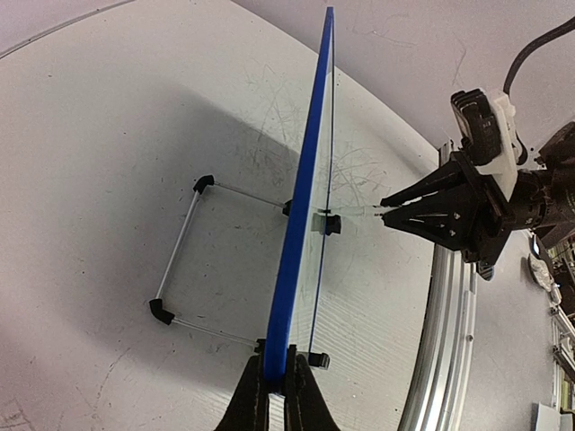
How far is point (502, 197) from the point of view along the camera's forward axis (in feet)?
0.67

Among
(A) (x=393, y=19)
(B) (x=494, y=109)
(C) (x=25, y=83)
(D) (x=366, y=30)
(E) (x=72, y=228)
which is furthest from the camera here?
(D) (x=366, y=30)

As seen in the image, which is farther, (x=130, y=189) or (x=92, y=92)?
(x=92, y=92)

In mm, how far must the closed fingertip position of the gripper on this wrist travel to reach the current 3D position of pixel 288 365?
17

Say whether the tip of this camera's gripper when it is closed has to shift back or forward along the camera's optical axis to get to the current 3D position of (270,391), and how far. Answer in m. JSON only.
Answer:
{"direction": "back", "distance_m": 0.019}

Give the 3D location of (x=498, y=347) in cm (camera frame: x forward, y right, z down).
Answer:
(41.3, 39.1, 24.5)

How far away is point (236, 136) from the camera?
38.3 centimetres

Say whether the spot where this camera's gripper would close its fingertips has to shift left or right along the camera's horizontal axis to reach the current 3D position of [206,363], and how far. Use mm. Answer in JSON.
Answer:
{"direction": "left", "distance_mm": 64}

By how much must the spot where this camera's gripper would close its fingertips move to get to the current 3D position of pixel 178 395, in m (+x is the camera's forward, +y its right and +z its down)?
(0.120, -0.085, 0.103)

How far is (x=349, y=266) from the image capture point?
0.36 metres

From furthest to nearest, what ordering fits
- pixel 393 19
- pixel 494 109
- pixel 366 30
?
pixel 366 30 → pixel 393 19 → pixel 494 109

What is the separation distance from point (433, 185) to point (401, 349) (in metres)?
0.21

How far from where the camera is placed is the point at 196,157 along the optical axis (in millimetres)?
339

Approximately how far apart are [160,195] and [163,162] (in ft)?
0.14

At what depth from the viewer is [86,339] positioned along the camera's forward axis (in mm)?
202

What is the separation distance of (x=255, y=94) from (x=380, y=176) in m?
0.24

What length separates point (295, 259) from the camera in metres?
0.09

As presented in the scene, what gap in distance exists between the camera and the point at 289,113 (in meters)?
0.45

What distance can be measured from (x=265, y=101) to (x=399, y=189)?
0.26m

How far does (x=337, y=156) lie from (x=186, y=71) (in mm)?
261

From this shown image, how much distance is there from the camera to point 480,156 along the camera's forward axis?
190mm

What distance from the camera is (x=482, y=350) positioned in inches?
15.30

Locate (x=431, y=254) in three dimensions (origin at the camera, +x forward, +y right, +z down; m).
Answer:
(0.445, 0.243, 0.071)

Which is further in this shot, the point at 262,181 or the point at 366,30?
the point at 366,30

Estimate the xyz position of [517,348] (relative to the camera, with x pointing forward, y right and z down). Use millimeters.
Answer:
(438, 472, 277)

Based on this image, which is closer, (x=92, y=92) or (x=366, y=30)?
(x=92, y=92)

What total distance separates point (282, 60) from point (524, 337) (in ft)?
2.49
